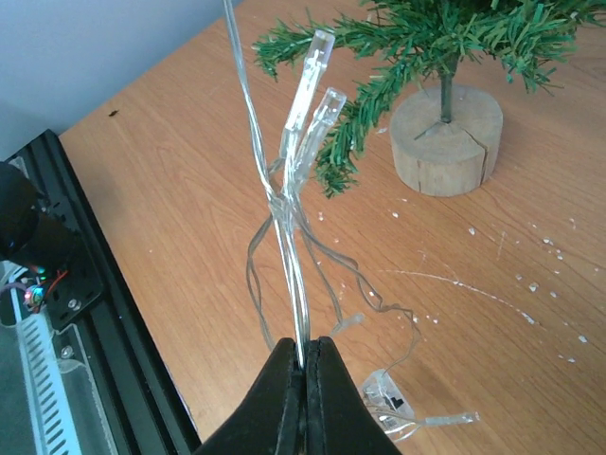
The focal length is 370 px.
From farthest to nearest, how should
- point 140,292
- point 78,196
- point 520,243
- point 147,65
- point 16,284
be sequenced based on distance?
point 147,65, point 78,196, point 16,284, point 140,292, point 520,243

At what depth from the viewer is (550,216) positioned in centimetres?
30.5

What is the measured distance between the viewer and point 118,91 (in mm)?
677

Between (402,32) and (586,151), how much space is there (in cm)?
21.3

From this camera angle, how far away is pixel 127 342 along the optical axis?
0.377 meters

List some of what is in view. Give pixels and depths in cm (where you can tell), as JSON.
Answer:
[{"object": "string", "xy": [295, 284]}, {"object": "wooden table", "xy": [530, 275], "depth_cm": 28.7}, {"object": "small clear box", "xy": [390, 396]}]

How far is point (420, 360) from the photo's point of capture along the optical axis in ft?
0.923

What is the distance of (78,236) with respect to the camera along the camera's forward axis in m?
0.455

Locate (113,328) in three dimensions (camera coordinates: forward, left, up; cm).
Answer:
(38.7, 19.9, -10.8)

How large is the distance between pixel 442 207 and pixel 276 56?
0.637 feet

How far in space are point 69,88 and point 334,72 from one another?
46.7 centimetres

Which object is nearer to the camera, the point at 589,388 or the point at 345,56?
the point at 589,388

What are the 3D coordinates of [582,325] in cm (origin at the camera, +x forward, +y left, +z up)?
(26.0, -19.9, -7.1)

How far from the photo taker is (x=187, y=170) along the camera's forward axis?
0.468 m

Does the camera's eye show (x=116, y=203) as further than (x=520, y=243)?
Yes

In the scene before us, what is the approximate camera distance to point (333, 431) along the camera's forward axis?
0.053 m

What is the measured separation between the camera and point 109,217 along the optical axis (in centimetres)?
46.9

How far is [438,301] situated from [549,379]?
0.088m
